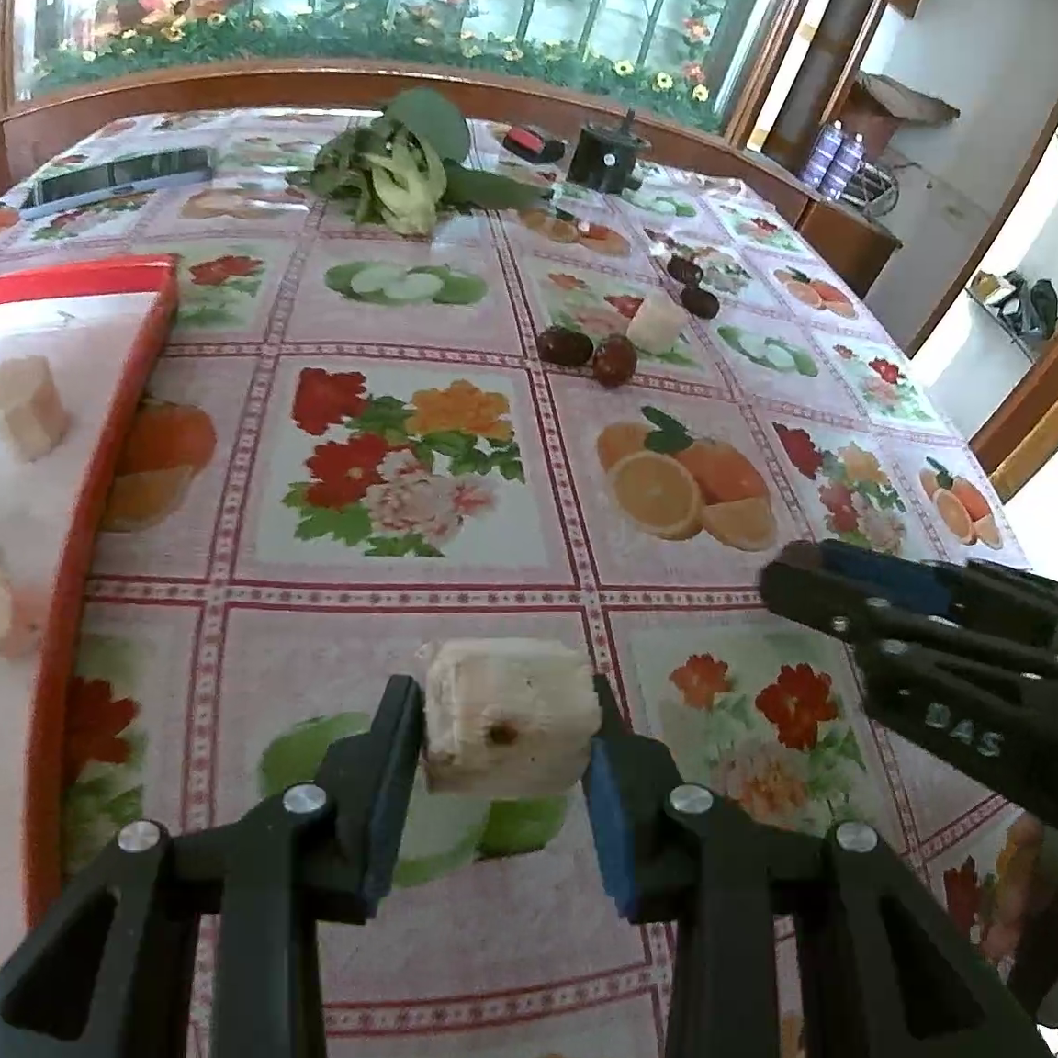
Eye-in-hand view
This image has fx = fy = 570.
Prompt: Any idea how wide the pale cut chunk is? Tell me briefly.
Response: Just about 3.3 cm.

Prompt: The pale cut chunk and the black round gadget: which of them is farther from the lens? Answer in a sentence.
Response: The black round gadget is further.

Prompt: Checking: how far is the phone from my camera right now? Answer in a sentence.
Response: It's roughly 29.8 cm from the lens.

